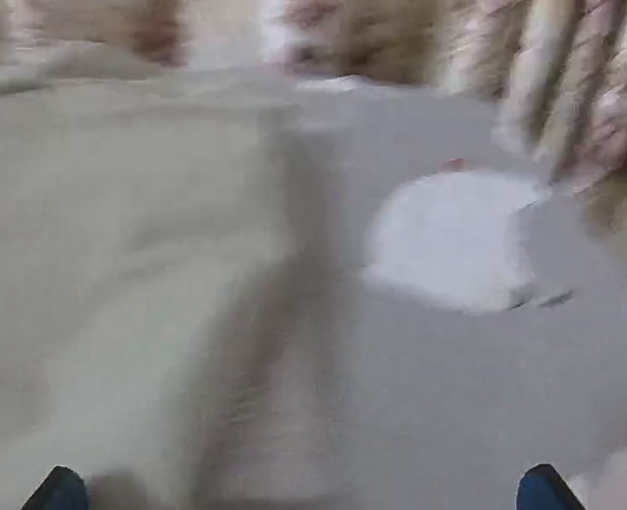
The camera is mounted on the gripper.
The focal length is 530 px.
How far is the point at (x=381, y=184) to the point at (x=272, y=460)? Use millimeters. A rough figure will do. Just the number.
186
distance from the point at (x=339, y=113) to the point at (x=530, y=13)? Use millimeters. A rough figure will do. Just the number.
237
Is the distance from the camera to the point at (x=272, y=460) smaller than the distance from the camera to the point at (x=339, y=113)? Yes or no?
yes
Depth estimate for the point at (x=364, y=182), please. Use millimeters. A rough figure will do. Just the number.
305
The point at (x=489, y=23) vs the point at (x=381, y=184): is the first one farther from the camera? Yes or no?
yes
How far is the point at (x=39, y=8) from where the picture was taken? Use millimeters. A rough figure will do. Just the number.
428
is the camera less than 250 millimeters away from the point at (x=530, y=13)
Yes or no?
no
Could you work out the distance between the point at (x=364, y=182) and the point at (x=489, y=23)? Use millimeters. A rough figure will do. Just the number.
257
